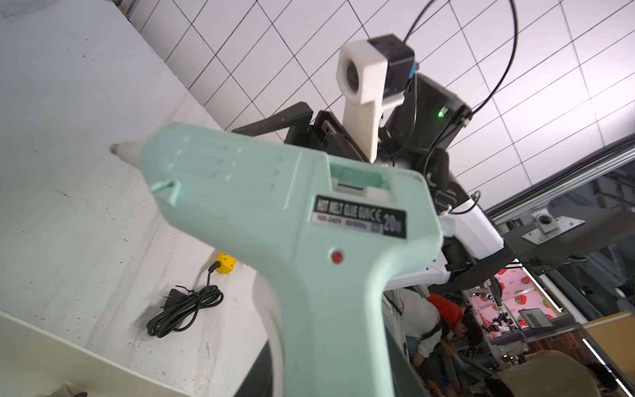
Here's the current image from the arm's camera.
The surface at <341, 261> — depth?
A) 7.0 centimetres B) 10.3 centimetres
A
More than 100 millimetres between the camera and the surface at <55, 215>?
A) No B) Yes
B
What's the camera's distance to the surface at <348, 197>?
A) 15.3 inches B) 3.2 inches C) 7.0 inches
B
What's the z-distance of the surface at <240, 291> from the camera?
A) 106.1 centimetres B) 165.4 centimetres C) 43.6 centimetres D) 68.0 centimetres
C
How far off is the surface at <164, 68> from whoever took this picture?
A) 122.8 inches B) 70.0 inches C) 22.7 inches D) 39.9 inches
C
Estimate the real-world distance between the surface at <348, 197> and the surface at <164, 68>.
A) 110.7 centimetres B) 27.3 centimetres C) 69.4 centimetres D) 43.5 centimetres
C
